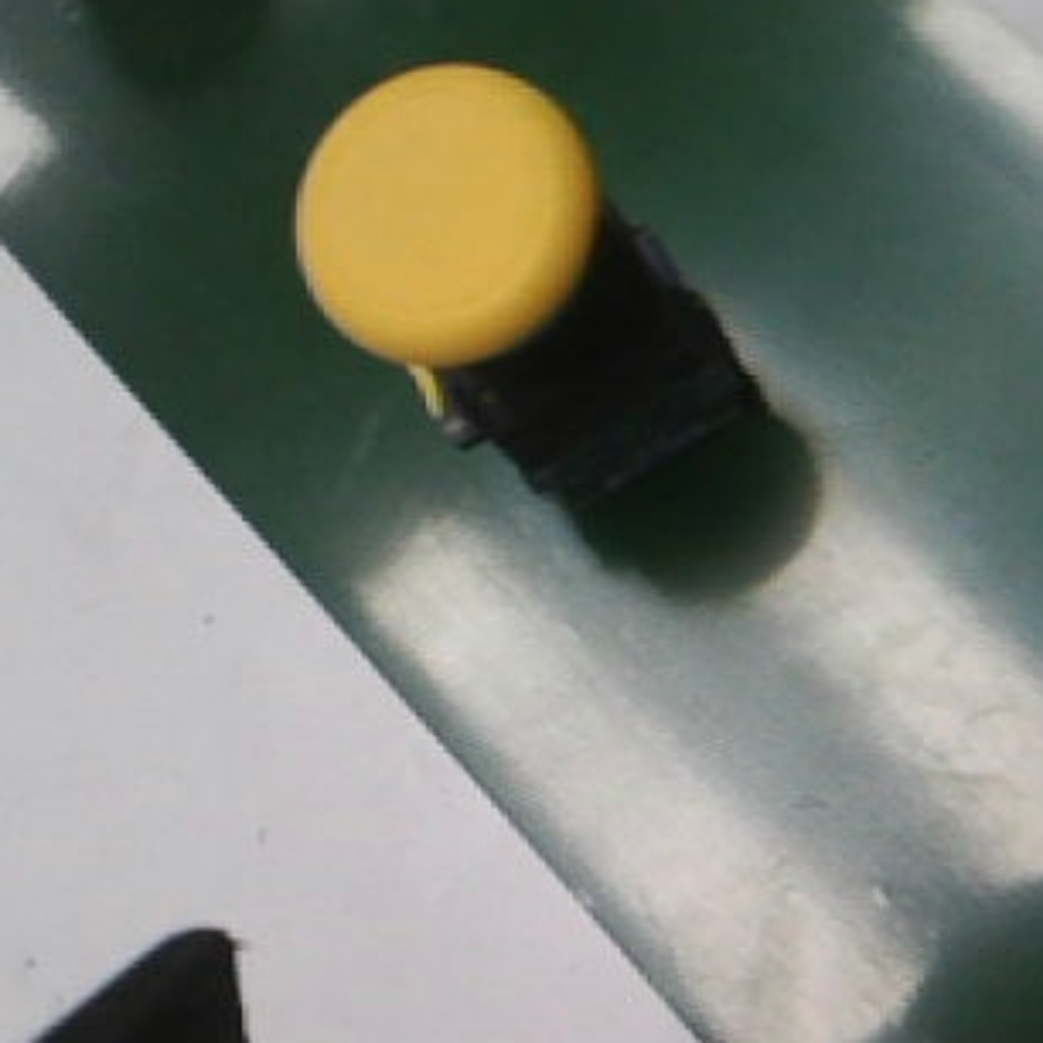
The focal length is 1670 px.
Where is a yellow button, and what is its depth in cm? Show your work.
Location: (451, 185)
Edges: (325, 306), (570, 122)
Size in pixels = √((570 − 325)² + (306 − 122)²) = 306 px
Actual size ≈ 3.5 cm
Distance from the camera = focal length × actual size ÷ size in pixels = 1670 × 3.5 ÷ 306 = 19.1 cm
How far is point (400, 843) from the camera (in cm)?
33.9
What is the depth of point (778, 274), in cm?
27.1
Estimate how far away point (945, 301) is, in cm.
26.5
